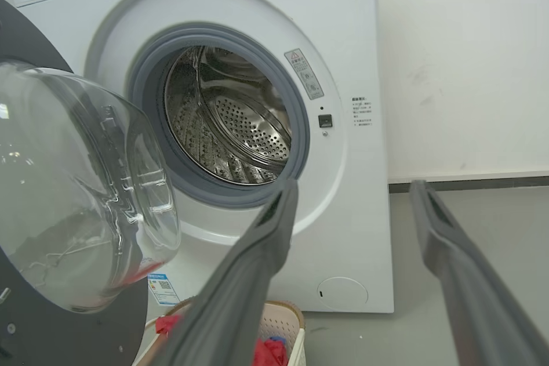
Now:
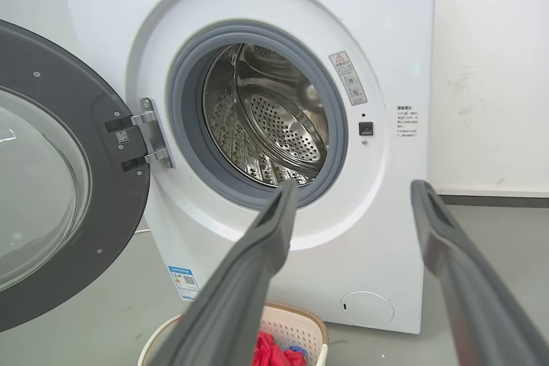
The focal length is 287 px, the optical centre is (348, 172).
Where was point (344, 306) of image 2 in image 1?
[321, 294]
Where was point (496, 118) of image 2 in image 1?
[455, 107]
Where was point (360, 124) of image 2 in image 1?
[320, 117]
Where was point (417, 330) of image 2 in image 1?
[391, 309]
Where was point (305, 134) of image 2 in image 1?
[273, 133]
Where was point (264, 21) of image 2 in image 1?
[219, 23]
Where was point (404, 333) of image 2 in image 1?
[379, 313]
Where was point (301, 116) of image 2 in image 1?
[268, 115]
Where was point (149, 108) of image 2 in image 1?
[111, 114]
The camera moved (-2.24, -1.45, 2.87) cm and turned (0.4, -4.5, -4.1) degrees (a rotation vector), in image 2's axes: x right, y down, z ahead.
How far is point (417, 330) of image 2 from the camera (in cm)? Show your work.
Same point in image 1: (391, 309)
Lens distortion: small
With the camera's turn undone = (391, 309) rotated by (-0.4, 4.5, 4.1) degrees = (404, 317)
Disparity in x = 404 - 417 = -13 px
Pixels from centre = 404 - 348 = 56 px
Depth = (focal length * move right - pixels from centre * move ahead) / disparity = (287 * (-2.24) - 56 * 2.87) / (-13) = (-642.88 - 160.72) / (-13) = -803.6 / (-13) = 61.8 cm
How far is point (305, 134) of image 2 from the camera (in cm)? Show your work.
Same point in image 1: (273, 133)
Lens distortion: small
With the camera's turn undone = (273, 133) rotated by (-0.4, 4.5, 4.1) degrees = (300, 131)
Disparity in x = 300 - 305 = -5 px, too small to triangulate
Estimated depth ~ 89.1 cm
